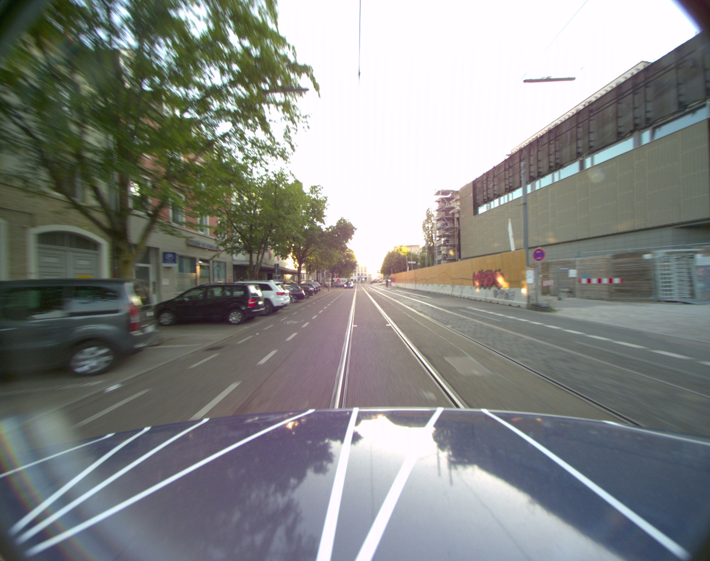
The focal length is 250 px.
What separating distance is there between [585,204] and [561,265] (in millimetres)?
16134

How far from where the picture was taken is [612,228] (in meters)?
24.2

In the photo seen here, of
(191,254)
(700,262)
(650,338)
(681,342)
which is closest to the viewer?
(681,342)

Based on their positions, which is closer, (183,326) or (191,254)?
(183,326)

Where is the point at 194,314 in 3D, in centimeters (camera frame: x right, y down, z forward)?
(-631, 123, 975)

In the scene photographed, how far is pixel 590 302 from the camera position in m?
13.7

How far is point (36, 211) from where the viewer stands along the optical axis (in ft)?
27.7

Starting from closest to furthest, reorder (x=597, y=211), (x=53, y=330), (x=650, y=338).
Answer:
(x=53, y=330), (x=650, y=338), (x=597, y=211)

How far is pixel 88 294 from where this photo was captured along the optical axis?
456 centimetres

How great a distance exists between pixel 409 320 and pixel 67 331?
9162mm

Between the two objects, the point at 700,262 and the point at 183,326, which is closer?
the point at 183,326

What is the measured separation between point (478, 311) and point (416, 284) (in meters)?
23.7

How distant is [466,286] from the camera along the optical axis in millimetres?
19737

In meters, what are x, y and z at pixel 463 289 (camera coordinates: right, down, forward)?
(8.64, 0.49, 20.10)

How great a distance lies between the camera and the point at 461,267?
66.5 feet

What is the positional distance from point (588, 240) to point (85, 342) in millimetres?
37560

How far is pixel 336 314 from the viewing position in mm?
12515

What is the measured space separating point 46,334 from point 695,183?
35187 mm

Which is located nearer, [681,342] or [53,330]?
[53,330]

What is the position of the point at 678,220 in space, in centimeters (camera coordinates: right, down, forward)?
(2562, -502, 1981)

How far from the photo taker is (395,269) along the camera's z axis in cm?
7811

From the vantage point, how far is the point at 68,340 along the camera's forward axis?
4.30 meters

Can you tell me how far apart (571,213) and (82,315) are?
38466 millimetres
